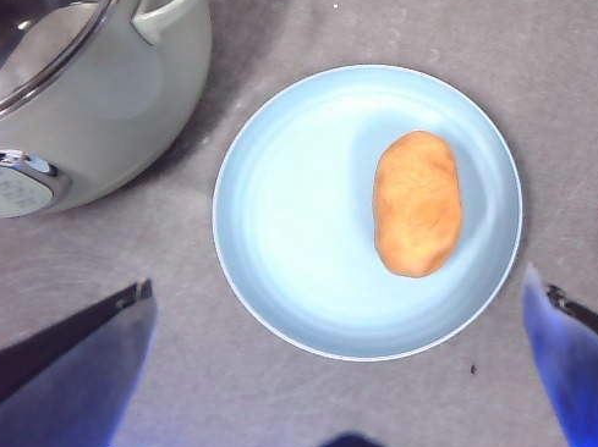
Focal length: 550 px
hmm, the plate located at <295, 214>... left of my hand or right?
left

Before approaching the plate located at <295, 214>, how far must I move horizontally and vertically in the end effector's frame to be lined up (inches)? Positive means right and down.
(-1.3, 3.3)

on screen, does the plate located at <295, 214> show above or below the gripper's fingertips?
above

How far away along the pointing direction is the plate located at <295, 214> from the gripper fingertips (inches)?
9.2

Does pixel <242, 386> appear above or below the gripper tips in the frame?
below

